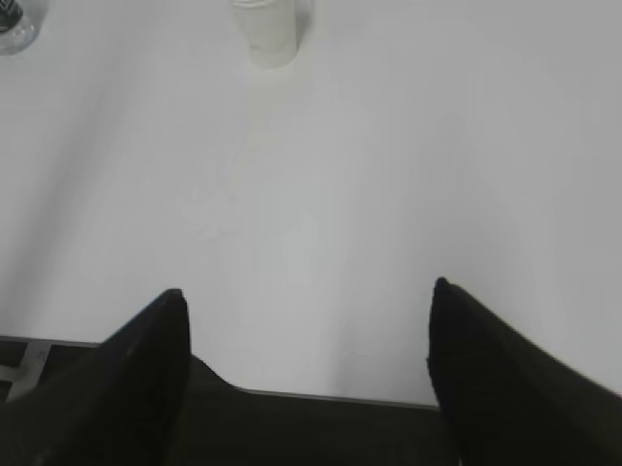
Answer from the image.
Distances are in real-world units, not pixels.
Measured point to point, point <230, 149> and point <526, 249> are 27.9 centimetres apart.
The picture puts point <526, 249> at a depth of 38.0 centimetres.
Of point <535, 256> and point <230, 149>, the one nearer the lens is point <535, 256>.
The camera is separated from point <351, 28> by 53.5 centimetres.
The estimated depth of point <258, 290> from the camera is 38.7 centimetres.
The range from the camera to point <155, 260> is 41.2 centimetres.
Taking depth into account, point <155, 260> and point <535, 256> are 31.1 centimetres apart.
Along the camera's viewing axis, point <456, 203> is 40.8 centimetres out.
